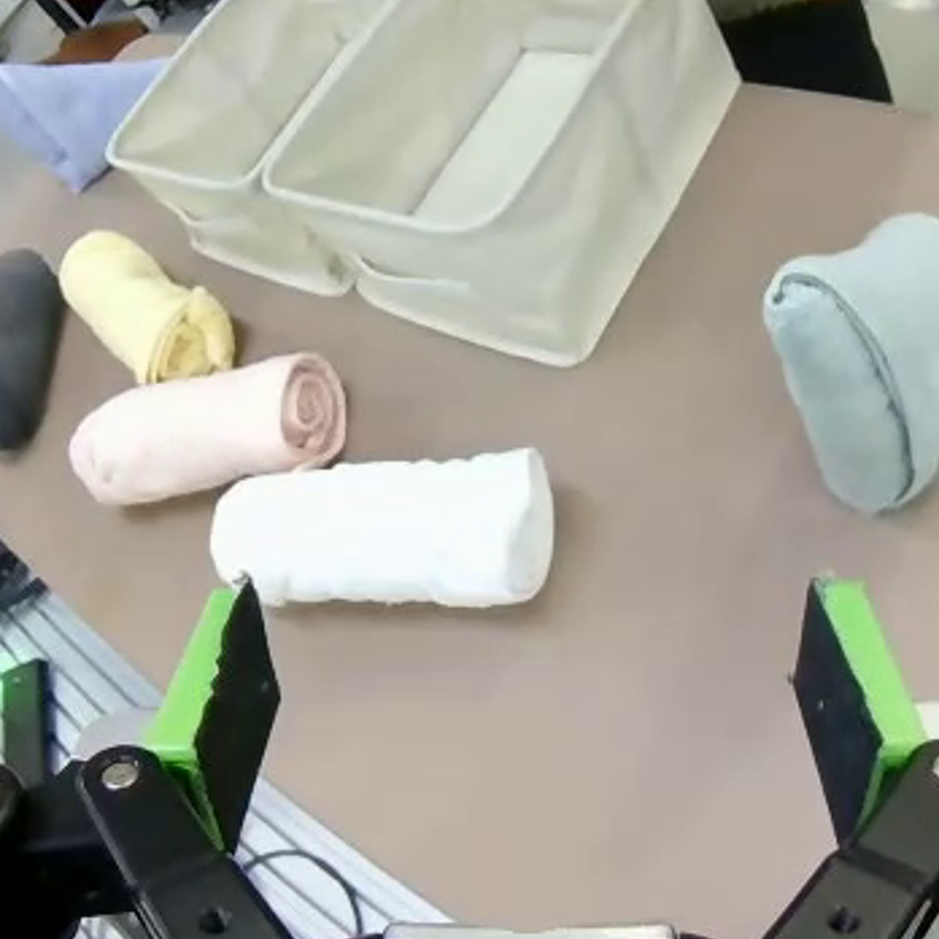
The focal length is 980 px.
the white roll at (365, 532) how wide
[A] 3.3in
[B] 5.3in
A

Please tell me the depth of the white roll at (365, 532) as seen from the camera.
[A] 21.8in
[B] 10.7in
A

